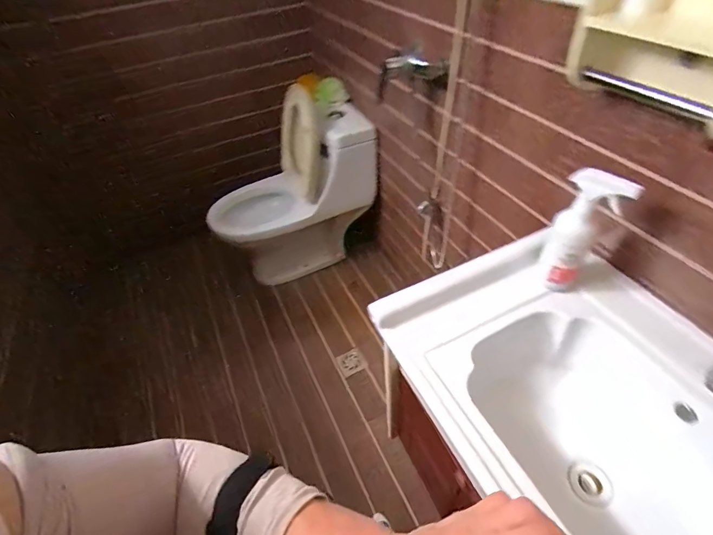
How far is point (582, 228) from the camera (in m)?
0.62
